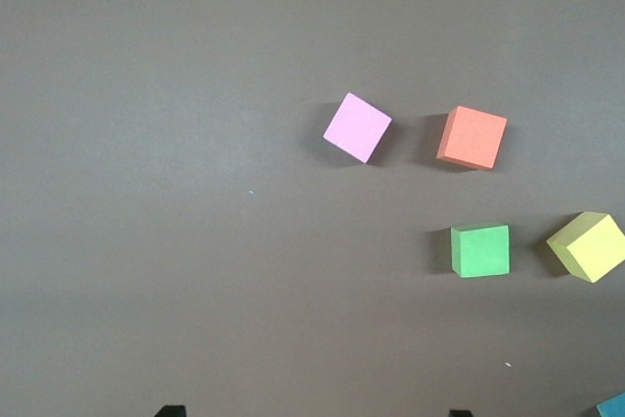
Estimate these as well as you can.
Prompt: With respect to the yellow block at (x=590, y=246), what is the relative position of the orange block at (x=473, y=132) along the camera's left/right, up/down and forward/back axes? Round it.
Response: 15 cm to the left, then 13 cm up, then 2 cm back

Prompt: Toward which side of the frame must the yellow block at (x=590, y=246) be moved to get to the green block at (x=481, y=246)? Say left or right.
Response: left

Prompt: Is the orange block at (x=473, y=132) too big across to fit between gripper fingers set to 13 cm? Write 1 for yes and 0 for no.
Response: 0

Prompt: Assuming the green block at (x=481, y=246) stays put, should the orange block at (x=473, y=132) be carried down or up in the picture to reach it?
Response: down

